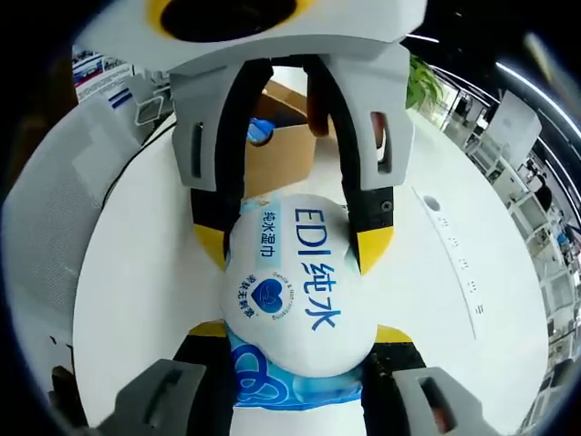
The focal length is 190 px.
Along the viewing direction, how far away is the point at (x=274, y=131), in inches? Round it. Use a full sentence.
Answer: In camera coordinates, the point at (x=274, y=131) has a depth of 7 inches.
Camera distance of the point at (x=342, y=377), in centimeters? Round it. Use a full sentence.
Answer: The camera sees the point at (x=342, y=377) at a depth of 6 centimeters.
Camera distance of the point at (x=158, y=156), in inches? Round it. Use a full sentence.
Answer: The distance from the camera to the point at (x=158, y=156) is 12 inches.
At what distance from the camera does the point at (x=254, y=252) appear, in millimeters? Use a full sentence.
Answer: The point at (x=254, y=252) has a depth from the camera of 94 millimeters.
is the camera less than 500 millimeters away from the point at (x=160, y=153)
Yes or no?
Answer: Yes.
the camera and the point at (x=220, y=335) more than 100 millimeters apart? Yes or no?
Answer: No.
